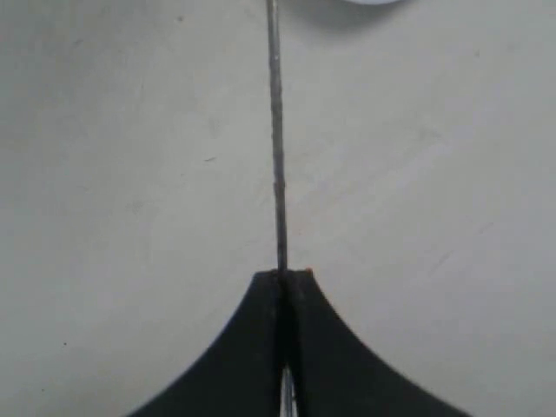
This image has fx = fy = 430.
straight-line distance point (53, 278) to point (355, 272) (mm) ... 170
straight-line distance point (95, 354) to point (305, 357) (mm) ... 222
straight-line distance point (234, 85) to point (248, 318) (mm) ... 131
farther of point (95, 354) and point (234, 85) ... point (95, 354)
